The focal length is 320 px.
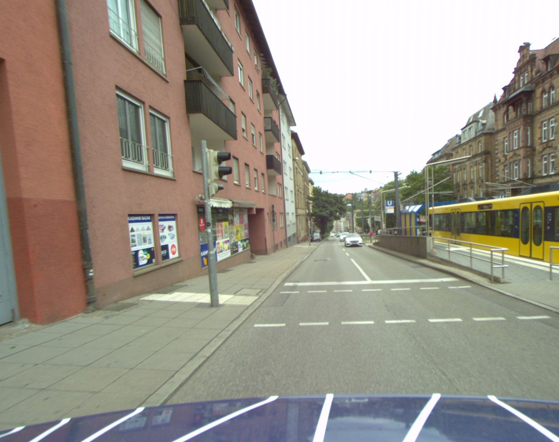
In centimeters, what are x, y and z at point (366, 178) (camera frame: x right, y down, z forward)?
(608, -285, 2094)

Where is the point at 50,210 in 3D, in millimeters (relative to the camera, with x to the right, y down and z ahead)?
(-3548, -151, 5722)

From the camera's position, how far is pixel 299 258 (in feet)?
66.7

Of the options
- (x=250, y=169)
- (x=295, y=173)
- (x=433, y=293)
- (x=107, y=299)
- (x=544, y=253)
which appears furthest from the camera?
(x=295, y=173)

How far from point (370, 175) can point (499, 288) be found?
15.0 metres

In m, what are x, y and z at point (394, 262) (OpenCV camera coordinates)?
(6.10, 2.17, 15.75)

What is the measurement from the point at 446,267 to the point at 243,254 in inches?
378

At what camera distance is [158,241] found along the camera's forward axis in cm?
892

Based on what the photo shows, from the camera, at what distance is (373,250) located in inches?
1006

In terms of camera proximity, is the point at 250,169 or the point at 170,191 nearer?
the point at 170,191

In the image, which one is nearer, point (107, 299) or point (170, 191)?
point (107, 299)

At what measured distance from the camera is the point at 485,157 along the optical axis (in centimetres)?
4395

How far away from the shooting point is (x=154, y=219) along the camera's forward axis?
28.2 ft

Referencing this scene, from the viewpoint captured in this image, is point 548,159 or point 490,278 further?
point 548,159

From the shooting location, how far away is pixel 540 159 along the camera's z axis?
31.8 metres

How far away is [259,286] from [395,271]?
5.98 meters

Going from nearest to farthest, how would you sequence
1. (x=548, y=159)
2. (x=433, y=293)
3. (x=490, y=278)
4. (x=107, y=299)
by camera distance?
(x=107, y=299) < (x=433, y=293) < (x=490, y=278) < (x=548, y=159)

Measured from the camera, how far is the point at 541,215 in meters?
9.86

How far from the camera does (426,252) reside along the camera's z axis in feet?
44.7

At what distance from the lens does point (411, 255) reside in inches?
643

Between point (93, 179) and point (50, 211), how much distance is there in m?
1.20

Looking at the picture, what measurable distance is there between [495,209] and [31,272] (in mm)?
15564

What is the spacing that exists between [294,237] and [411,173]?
133 feet
